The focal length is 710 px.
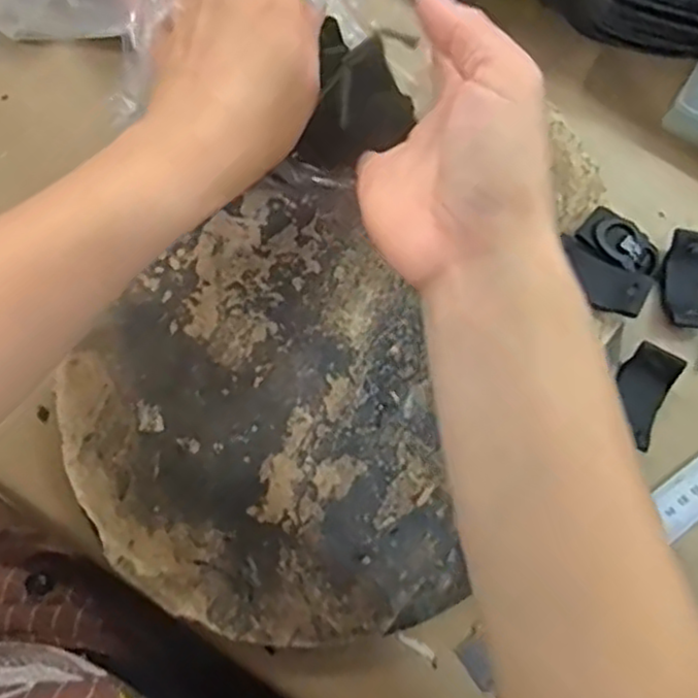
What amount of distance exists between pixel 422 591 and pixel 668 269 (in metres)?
0.231

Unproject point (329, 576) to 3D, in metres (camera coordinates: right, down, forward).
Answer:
(-0.011, 0.114, 0.370)

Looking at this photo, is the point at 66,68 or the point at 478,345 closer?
the point at 478,345

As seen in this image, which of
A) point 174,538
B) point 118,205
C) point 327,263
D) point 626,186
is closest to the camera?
point 118,205

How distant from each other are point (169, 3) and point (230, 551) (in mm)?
265

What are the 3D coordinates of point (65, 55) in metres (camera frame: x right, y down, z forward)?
(-0.178, -0.184, 0.420)

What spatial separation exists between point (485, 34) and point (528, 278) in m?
0.085

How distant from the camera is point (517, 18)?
1.491 ft

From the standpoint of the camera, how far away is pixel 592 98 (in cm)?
45.9

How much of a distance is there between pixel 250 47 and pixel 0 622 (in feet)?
1.021

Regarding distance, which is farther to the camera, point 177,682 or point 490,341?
point 177,682

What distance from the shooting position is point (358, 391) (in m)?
0.391

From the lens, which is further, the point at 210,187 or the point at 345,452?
the point at 345,452

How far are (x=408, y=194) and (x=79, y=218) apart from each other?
0.421ft

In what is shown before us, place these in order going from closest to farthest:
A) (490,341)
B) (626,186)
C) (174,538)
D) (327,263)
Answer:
(490,341), (174,538), (327,263), (626,186)

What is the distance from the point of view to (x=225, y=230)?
0.401 metres

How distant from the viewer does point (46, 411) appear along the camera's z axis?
38.2 cm

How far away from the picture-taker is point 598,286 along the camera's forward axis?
40.6cm

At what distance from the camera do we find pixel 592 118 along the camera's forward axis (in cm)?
45.5

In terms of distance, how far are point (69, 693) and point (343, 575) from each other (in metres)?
0.139

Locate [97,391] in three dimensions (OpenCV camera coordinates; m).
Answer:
(-0.134, 0.022, 0.372)

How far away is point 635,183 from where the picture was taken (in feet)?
1.468

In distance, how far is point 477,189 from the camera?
233 millimetres
